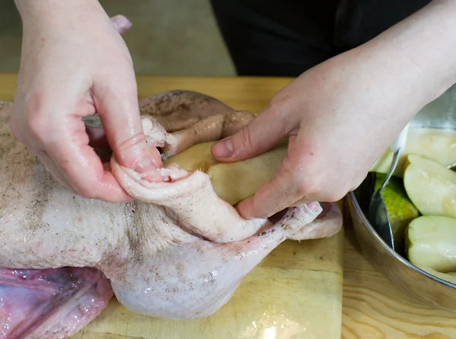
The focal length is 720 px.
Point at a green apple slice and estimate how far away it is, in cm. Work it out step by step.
Position in the image: (397, 208)
Edges: (384, 174), (402, 251)
Size in pixels = √((402 − 384)² + (251 − 174)²) = 79 px
Real size ≈ 5.5 cm
Depth = focal length × real size ÷ size in pixels = 720 × 5.5 ÷ 79 = 50.1 cm
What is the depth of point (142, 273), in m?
0.449
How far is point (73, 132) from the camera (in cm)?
36.4
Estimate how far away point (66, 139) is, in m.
0.361
